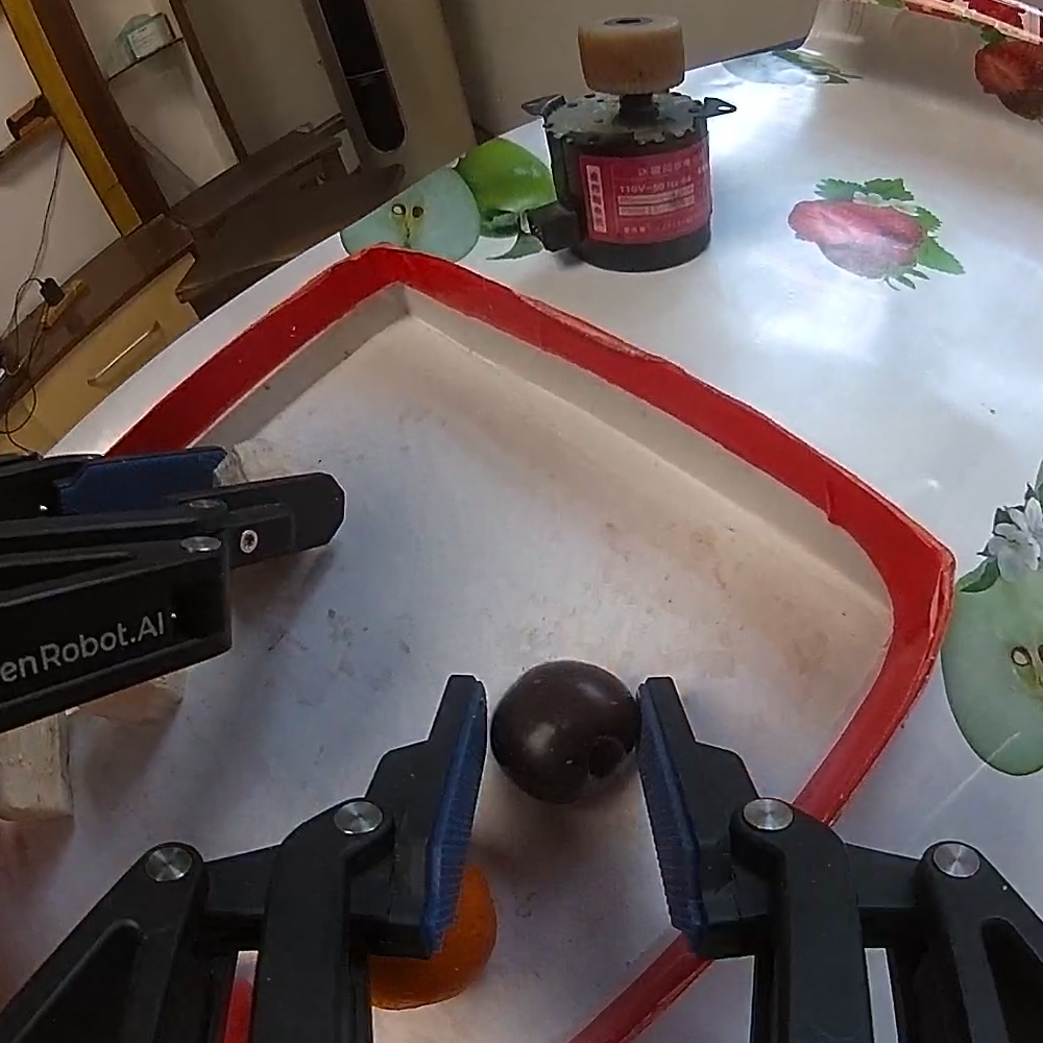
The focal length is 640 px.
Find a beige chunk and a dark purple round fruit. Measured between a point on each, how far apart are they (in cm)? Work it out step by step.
Beige chunk: pixel (25, 766), depth ~ 12.2 cm
Dark purple round fruit: pixel (564, 727), depth ~ 11.0 cm
Difference in the image plane ~ 15.0 cm
Depth difference = 12.2 - 11.0 = 1.2 cm
Distance = sqrt(difference in the image plane**2 + depth difference**2) = sqrt(15.0**2 + 1.2**2) = 15.0 cm
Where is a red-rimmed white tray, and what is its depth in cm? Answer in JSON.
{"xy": [552, 492], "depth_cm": 16.8}
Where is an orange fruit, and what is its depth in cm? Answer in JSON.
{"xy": [402, 981], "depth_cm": 8.8}
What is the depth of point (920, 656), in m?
0.103
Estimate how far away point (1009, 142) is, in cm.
25.8
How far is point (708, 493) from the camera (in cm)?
15.8
